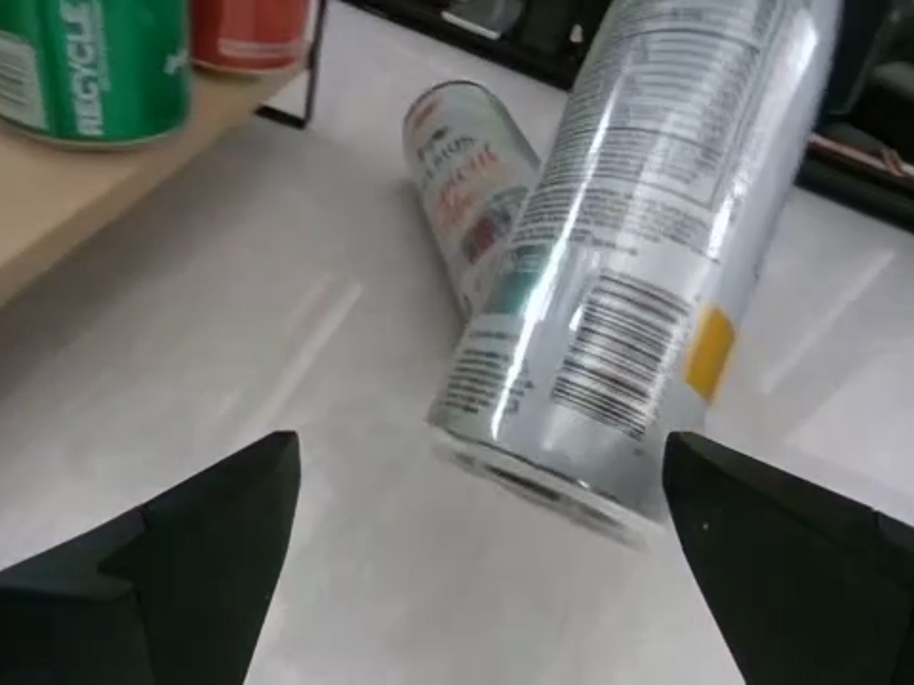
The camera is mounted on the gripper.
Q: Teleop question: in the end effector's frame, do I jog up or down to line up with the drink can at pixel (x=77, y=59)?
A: up
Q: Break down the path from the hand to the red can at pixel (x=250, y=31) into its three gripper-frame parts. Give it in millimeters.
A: 81 to the left, 92 up and 180 forward
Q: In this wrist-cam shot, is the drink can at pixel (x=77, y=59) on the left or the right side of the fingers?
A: left
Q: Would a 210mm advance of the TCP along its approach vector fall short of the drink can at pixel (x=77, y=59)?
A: No
